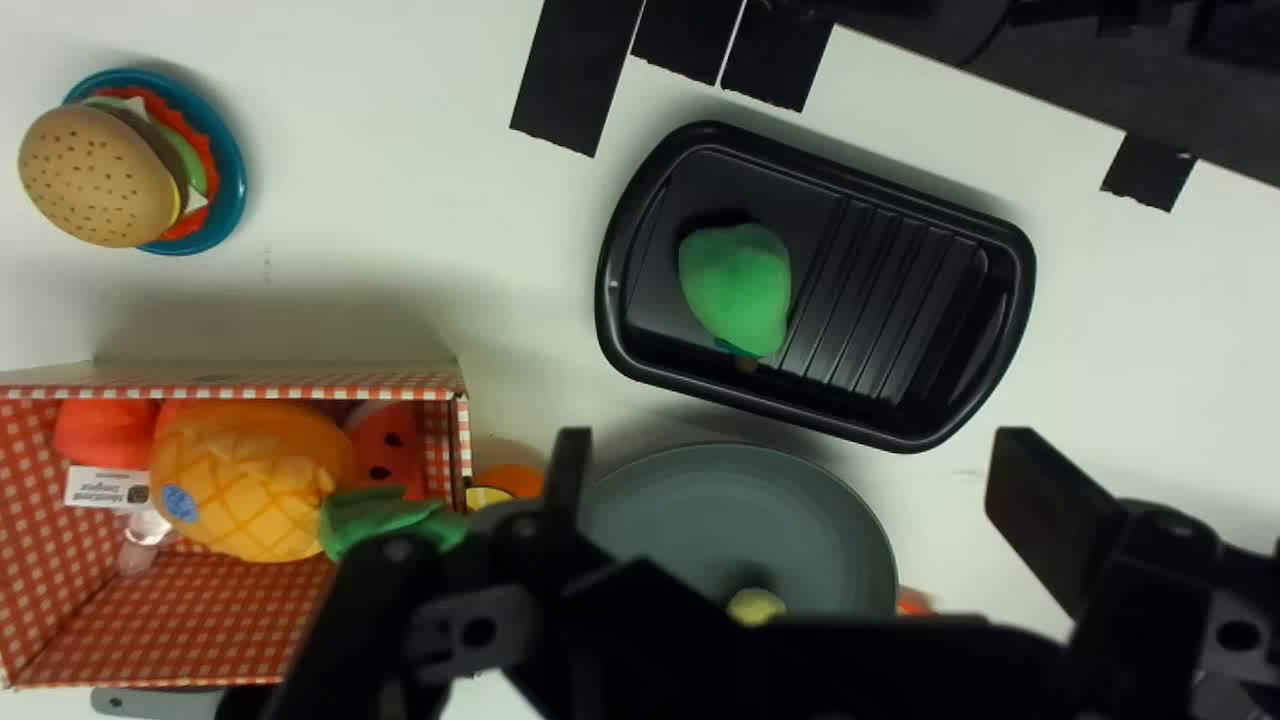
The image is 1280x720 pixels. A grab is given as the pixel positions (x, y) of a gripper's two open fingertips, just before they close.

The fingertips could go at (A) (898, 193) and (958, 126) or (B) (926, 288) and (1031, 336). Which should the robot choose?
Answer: B

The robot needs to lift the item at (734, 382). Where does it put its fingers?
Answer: [[838, 226], [865, 138]]

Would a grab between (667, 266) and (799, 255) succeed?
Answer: Yes

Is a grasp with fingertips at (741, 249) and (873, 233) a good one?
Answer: No

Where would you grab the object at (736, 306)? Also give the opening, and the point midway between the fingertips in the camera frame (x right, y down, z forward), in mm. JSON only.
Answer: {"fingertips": [[668, 294], [797, 290]], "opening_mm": 74, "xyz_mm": [51, -40, 417]}

